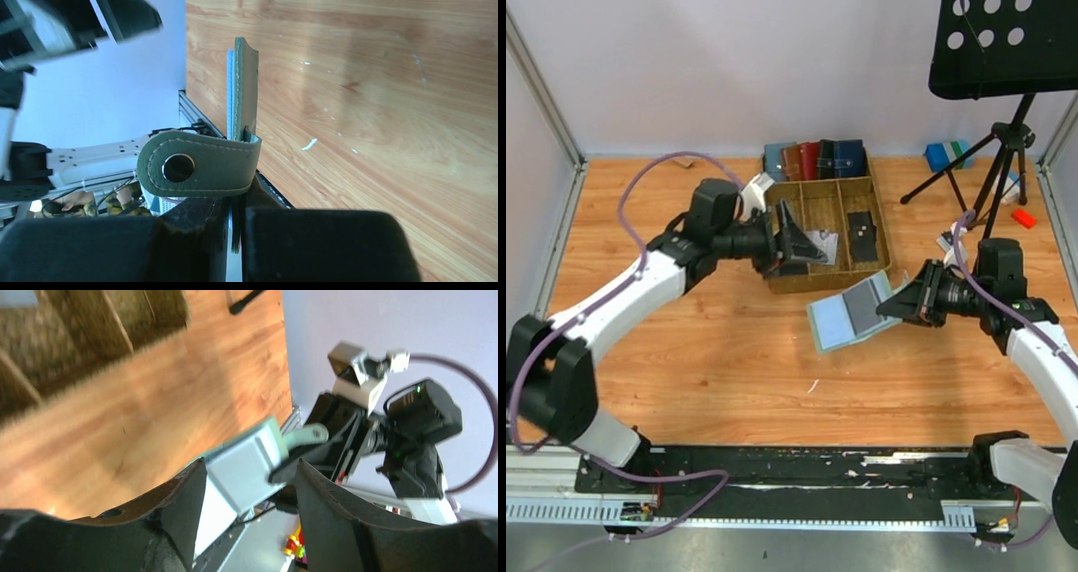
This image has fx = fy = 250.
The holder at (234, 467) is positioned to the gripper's left.
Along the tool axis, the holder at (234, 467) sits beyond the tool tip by 52 millimeters.
